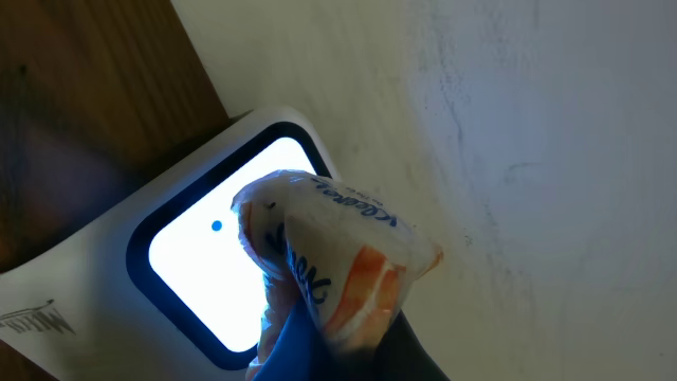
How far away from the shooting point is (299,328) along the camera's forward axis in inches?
2.73

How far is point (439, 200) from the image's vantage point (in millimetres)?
201

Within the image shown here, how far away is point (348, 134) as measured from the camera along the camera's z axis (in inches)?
8.06

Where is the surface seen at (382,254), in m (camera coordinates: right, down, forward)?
(0.010, 0.014, 0.073)

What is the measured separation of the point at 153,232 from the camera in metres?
0.107

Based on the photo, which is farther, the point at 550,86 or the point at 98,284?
the point at 550,86

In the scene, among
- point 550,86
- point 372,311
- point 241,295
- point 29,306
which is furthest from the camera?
point 550,86

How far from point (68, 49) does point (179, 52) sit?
0.061 m

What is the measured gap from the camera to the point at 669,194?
0.157m

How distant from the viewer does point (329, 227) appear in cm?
7.9

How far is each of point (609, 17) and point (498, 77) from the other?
4.5cm

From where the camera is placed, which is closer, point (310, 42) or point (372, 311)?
point (372, 311)

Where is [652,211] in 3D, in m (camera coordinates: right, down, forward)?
(0.152, 0.011, 0.163)

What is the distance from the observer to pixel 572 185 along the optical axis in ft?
0.559

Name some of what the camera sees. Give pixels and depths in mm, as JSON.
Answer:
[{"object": "white scanner", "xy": [170, 266], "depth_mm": 111}]

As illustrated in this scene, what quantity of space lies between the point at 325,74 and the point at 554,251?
161 millimetres

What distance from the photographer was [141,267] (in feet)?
0.344
